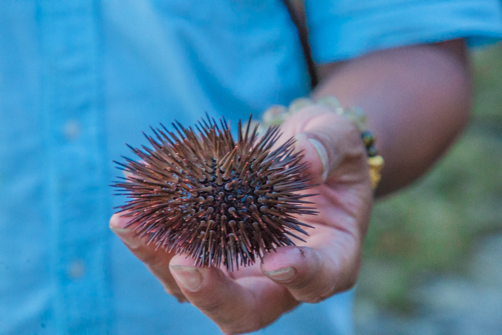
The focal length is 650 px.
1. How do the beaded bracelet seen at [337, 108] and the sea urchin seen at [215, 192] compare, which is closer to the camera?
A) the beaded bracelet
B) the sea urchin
B)
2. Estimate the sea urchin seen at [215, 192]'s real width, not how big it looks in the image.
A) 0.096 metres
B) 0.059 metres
A)
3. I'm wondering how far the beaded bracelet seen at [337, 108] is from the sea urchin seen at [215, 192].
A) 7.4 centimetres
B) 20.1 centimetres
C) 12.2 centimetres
C)
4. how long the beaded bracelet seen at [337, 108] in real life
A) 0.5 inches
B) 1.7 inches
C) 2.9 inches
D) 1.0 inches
C)
